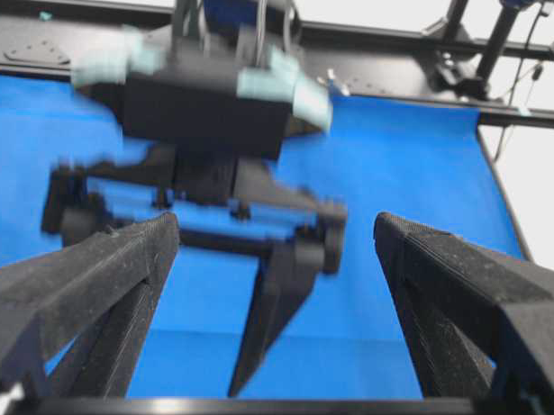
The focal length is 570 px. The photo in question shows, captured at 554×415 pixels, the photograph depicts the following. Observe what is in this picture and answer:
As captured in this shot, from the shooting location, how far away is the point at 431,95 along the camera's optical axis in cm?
74.9

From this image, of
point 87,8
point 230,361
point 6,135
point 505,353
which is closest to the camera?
point 505,353

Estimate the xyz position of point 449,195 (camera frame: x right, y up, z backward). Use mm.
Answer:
(185, 13, -616)

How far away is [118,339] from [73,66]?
2.070 feet

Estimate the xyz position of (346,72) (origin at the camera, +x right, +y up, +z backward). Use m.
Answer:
(0.091, 0.178, -0.758)

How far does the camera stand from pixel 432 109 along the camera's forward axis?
678mm

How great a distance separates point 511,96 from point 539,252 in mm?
260

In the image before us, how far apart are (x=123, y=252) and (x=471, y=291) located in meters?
0.072

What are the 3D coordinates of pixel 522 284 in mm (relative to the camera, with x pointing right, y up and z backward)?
(43, -13, -101)

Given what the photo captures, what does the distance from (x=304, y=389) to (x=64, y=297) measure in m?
0.371

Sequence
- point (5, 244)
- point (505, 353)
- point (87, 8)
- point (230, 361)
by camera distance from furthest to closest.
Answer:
point (87, 8), point (5, 244), point (230, 361), point (505, 353)

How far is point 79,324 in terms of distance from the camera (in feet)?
0.339

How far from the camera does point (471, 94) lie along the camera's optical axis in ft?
2.515

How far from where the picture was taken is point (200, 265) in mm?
511

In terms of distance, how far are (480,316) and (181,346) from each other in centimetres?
38.5

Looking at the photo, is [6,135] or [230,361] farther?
[6,135]

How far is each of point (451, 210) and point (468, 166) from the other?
0.079m

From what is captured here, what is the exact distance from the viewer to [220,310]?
482 mm

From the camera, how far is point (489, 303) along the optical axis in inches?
3.72

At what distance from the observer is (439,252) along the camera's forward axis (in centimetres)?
12.2

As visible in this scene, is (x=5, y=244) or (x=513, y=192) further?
(x=513, y=192)

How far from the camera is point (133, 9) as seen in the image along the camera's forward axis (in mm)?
773

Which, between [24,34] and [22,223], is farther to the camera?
[24,34]
